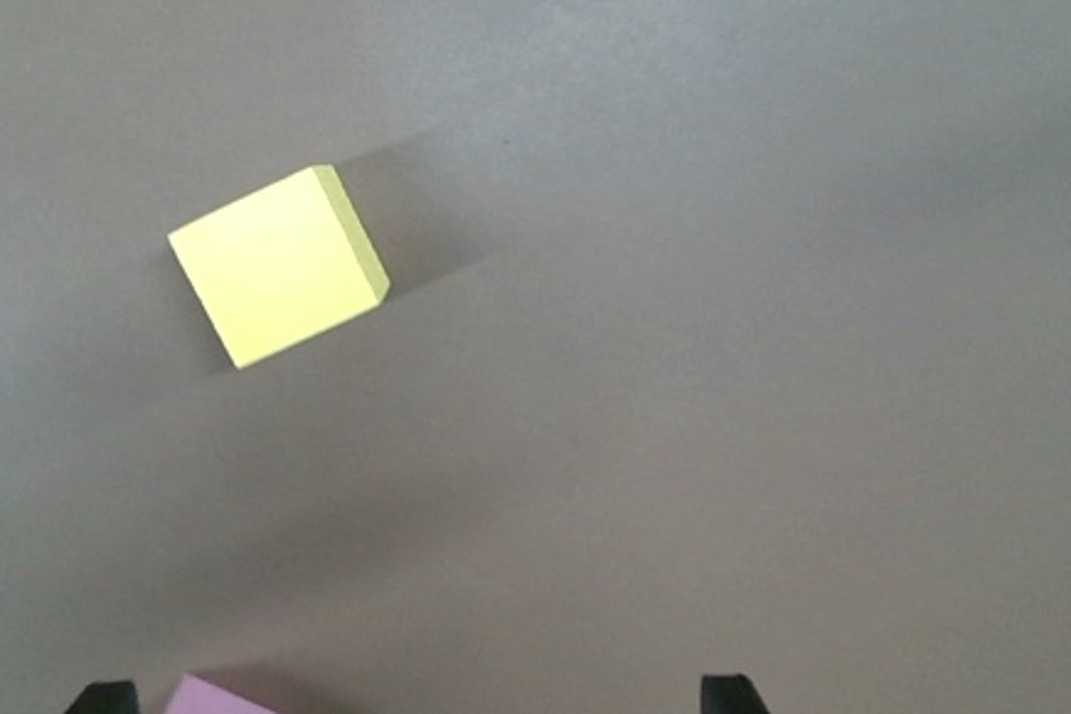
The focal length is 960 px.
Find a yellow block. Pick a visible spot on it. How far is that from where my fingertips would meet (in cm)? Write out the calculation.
Where the fingertips would meet: pixel (423, 690), depth ~ 16.4 cm
Yellow block: pixel (279, 264), depth ~ 36.6 cm
Ahead = object depth - fingertip depth = 36.6 - 16.4 = 20.2 cm
Right of the fingertips ~ -6.9 cm
Down from the fingertips ~ -9.0 cm
Distance = sqrt(ahead**2 + right**2 + down**2) = sqrt(20.2**2 + (-6.9)**2 + (-9.0)**2) = 23.2 cm
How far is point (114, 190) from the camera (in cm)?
41.9
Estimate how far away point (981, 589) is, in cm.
47.3
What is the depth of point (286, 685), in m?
0.47
